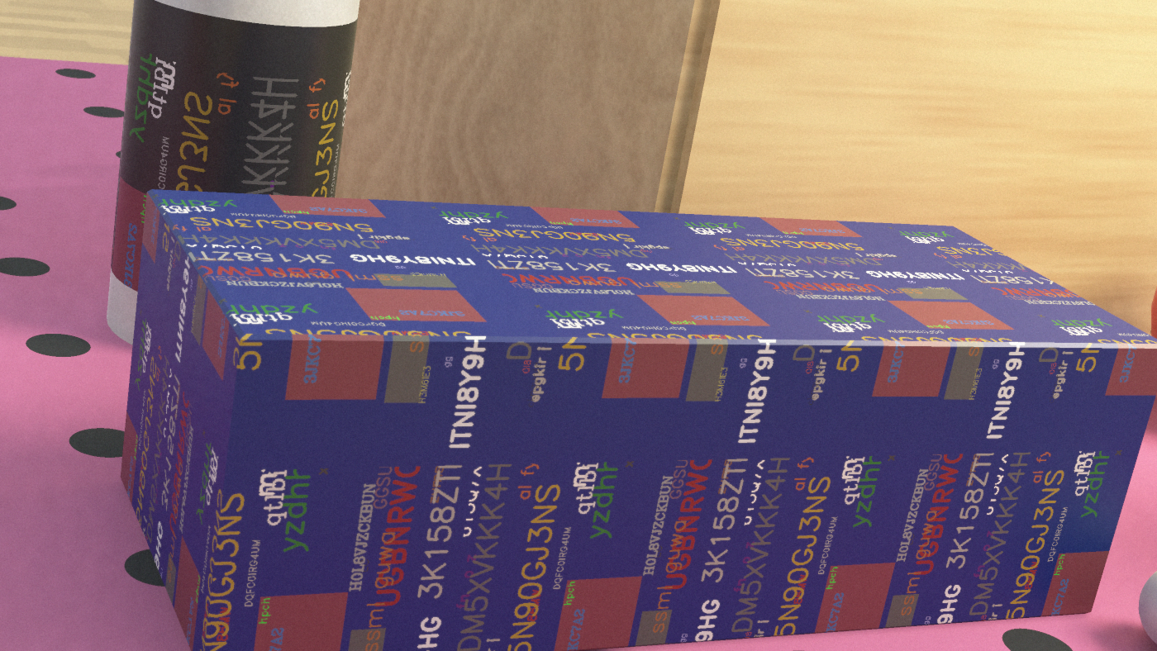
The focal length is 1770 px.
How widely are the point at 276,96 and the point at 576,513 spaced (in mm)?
156

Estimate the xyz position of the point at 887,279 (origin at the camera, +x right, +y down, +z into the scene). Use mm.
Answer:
(69, -10, 397)

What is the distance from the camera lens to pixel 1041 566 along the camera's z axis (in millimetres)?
395

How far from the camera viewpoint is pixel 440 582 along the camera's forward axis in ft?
1.089

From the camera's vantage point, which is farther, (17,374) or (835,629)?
(17,374)

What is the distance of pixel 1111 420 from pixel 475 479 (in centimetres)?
14.9

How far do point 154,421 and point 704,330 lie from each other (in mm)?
113

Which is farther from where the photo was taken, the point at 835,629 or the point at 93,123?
the point at 93,123

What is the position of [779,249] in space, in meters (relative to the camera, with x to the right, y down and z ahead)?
(0.046, -0.018, 0.405)

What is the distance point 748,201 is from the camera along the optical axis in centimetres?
47.8

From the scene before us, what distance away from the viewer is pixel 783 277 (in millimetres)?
385

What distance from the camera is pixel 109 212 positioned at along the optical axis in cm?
56.4

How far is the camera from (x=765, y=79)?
1.526 feet

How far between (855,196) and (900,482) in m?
0.148

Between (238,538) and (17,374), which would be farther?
(17,374)

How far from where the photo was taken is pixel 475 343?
31.6cm

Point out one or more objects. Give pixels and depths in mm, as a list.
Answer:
- box (611, 425): 334 mm

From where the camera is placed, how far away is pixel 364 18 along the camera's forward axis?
59.6cm
